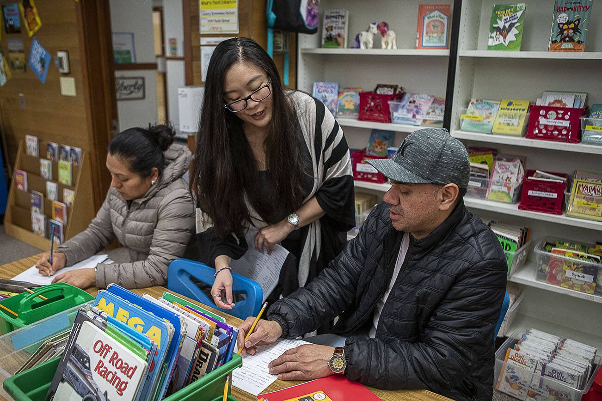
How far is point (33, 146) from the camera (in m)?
4.242
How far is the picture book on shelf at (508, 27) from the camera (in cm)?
245.3
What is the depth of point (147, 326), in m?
0.951
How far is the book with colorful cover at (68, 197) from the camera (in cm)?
388.7
